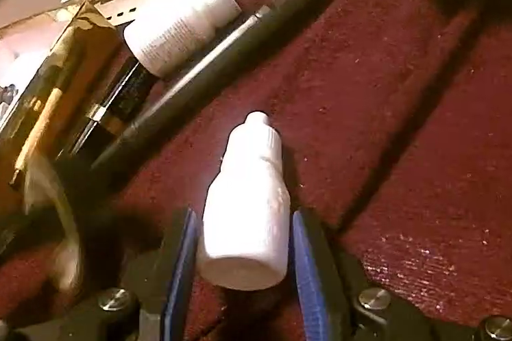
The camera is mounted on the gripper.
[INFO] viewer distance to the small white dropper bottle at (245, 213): 4.4 inches
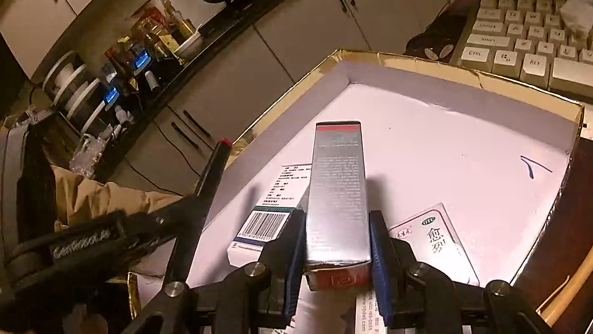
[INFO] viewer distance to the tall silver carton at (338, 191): 4.7 inches
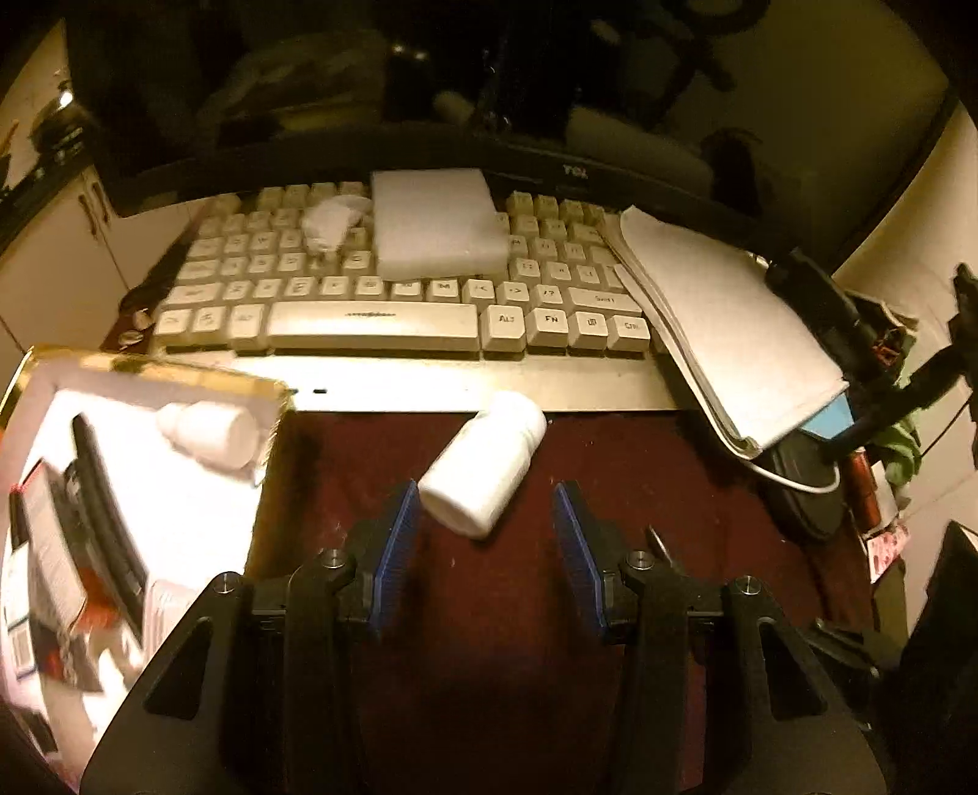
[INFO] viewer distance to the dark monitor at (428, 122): 6.8 inches
